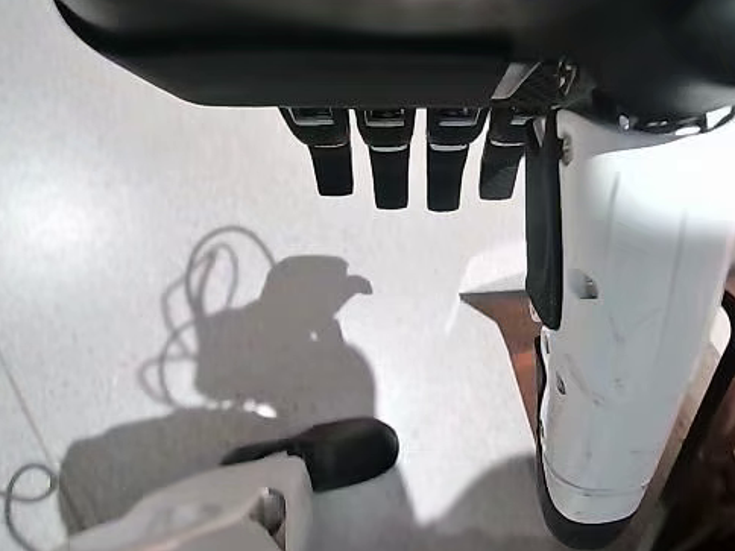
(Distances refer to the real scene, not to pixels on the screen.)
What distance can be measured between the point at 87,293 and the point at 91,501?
19.9 cm

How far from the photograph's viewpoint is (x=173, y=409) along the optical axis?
530mm

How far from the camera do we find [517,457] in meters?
0.560

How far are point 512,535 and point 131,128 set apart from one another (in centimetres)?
62.9

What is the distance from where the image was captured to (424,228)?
61.0 cm

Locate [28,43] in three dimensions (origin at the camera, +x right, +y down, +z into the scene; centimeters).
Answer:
(-39.4, -27.3, 59.7)

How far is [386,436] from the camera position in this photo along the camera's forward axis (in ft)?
1.773

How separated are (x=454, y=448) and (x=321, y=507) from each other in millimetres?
152

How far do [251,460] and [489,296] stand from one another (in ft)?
1.044

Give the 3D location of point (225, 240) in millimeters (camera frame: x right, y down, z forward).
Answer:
(-159, -40, 574)

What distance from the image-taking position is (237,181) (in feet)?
1.944

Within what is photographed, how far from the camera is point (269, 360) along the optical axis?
55.1 cm

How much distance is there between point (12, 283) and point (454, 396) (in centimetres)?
47.5

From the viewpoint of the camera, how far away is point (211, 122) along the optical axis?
606 millimetres

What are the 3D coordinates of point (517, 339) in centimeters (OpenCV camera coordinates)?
(18.3, 7.8, 59.0)

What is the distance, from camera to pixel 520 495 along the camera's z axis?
55.2 centimetres

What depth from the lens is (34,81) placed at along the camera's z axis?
1.930 feet

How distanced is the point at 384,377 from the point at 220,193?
284 millimetres
